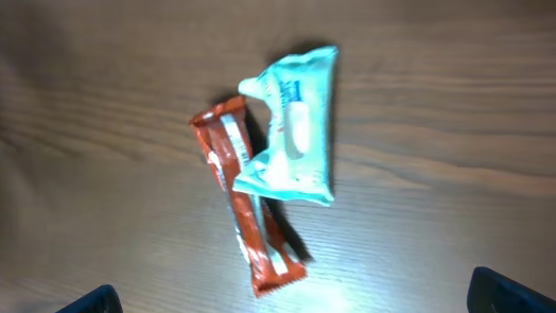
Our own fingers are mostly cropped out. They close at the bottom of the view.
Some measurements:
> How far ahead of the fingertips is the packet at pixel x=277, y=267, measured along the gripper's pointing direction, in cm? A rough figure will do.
17
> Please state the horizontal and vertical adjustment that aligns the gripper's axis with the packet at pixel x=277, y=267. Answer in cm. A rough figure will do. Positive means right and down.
[-1, 12]
